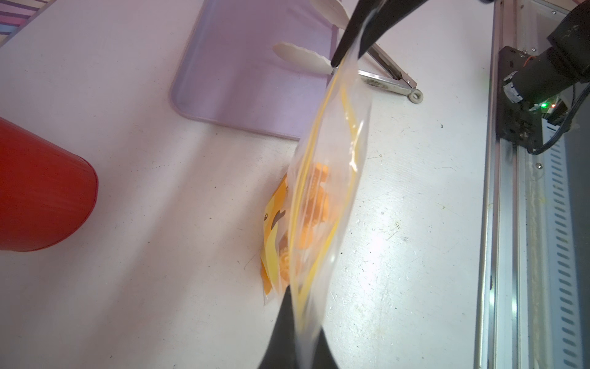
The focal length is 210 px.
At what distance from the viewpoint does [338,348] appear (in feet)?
0.728

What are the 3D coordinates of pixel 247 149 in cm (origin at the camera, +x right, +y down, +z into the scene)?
(-6.4, -4.1, 27.9)

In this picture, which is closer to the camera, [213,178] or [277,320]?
[277,320]

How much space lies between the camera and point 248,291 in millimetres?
227

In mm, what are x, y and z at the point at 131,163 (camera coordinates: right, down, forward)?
(-203, -20, 255)

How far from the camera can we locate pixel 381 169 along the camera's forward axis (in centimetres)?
29.5

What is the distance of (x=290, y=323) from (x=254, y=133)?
248 mm

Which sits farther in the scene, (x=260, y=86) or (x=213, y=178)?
(x=260, y=86)

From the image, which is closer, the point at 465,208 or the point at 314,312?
the point at 314,312

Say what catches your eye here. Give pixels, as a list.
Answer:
- resealable bag (344,128)

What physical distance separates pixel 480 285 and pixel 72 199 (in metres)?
0.477

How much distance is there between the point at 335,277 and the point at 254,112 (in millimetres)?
231

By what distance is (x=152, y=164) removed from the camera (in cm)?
25.8

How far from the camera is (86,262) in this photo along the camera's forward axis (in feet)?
0.716

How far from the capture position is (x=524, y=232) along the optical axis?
0.946 feet

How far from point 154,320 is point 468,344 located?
34.7 centimetres

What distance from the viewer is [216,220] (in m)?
0.246

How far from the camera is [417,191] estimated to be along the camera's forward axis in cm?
29.1
